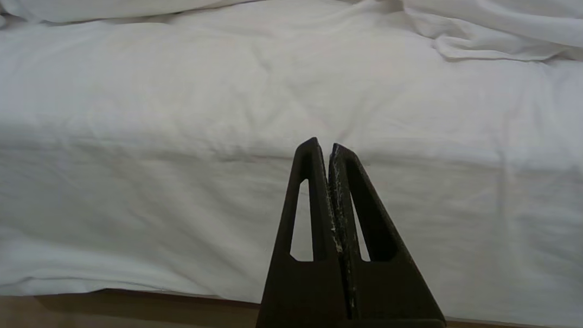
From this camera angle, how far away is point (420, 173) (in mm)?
317

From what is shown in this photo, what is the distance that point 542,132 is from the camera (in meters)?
0.31

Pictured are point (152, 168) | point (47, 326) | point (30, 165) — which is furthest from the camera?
point (47, 326)

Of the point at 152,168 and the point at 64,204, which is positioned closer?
the point at 152,168

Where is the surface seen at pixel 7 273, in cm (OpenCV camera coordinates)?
(-38.2, 14.8, 48.2)

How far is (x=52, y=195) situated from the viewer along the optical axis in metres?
0.41

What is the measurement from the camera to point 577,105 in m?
0.32

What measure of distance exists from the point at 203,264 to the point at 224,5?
1.116 ft

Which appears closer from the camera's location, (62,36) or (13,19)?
(62,36)

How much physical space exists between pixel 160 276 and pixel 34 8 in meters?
0.37

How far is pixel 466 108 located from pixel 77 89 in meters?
0.38

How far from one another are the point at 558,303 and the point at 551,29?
0.28 meters

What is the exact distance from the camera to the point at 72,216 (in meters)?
0.43

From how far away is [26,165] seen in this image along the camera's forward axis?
1.283ft

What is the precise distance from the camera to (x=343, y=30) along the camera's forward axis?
1.350ft

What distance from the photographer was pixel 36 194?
1.374ft

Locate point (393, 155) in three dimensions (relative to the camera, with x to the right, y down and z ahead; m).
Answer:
(0.091, -0.007, 0.312)

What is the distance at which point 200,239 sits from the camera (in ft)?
1.30

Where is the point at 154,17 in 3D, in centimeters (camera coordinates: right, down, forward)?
(-18.0, -19.3, 47.2)

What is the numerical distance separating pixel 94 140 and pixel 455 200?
35.5cm

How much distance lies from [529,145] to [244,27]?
33.1 centimetres

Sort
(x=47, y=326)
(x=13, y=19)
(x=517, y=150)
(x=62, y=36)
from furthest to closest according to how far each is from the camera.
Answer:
(x=47, y=326)
(x=13, y=19)
(x=62, y=36)
(x=517, y=150)

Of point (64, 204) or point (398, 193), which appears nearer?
point (398, 193)
